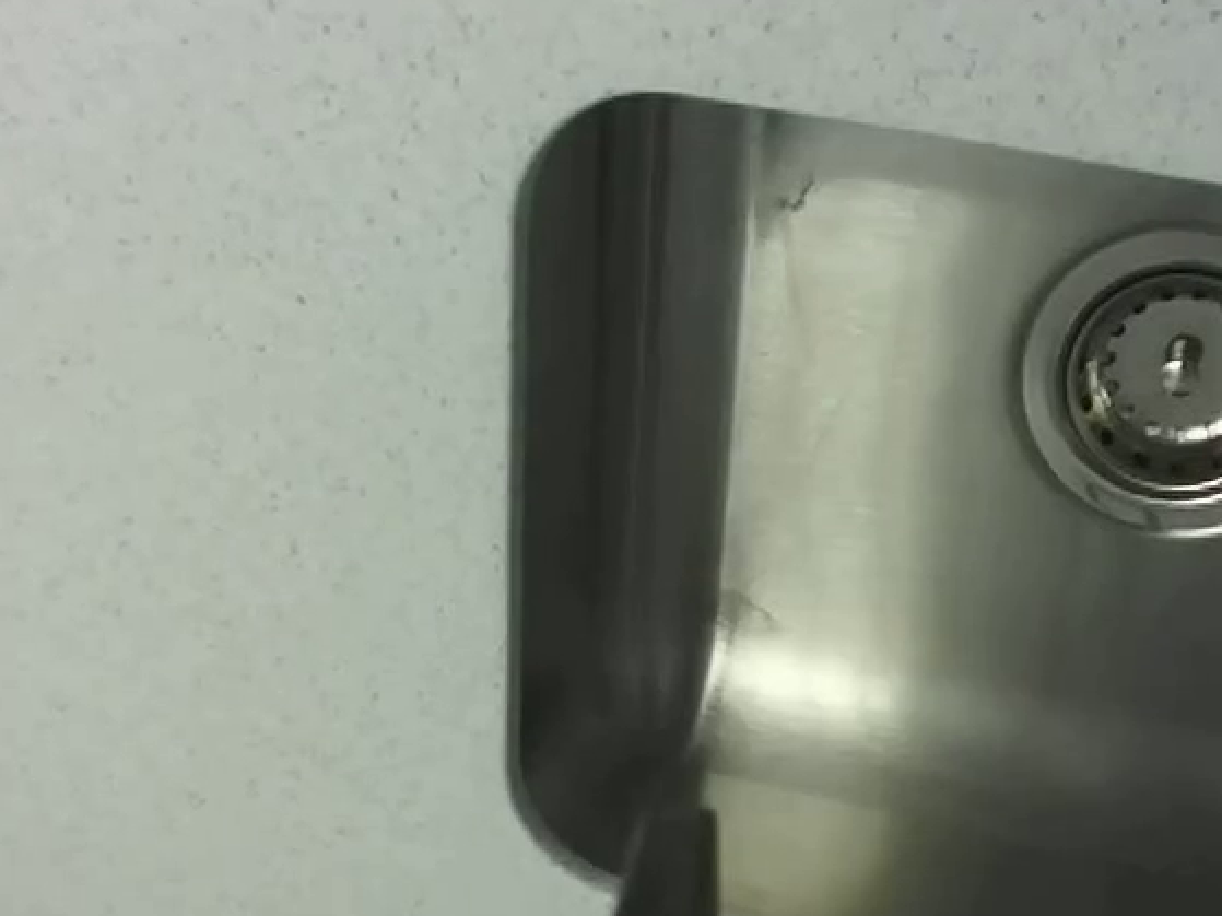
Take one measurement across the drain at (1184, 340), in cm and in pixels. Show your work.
Real size ≈ 11.1 cm
Endpoints: (1184, 230), (1184, 532)
Size in the image = 532 − 230 = 302 px
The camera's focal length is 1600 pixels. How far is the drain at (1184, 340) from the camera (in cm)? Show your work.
Distance = focal length × real size ÷ size in the image = 1600 × 11.1 ÷ 302 = 58.8 cm
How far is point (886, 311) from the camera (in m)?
0.591
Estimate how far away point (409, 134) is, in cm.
43.4
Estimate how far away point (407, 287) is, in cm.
45.6
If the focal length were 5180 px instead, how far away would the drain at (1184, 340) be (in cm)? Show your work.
Distance = focal length × real size ÷ size in the image = 5180 × 11.1 ÷ 302 = 190.4 cm
